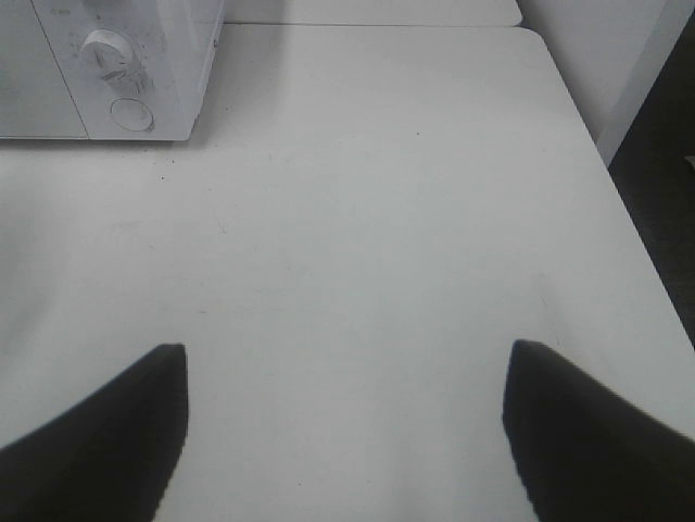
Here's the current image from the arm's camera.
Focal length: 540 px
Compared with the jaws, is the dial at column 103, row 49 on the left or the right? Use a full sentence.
Relative to my fingers, the dial at column 103, row 49 is on my left.
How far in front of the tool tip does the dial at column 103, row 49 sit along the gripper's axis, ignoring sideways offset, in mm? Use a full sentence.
The fingertips would come level with the dial at column 103, row 49 after a forward move of 349 millimetres.
